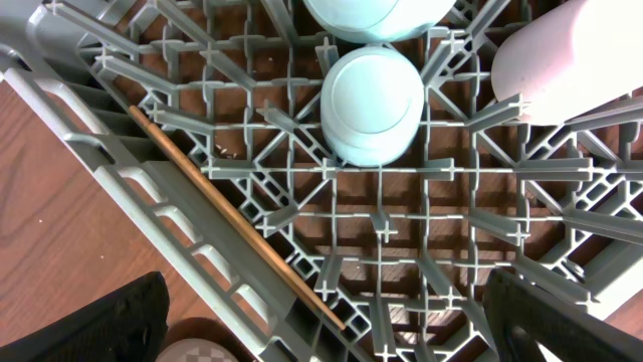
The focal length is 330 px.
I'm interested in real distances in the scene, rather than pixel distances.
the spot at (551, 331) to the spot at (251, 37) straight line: 27.8 cm
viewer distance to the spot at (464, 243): 27.9 cm
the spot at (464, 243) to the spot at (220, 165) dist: 21.2 cm
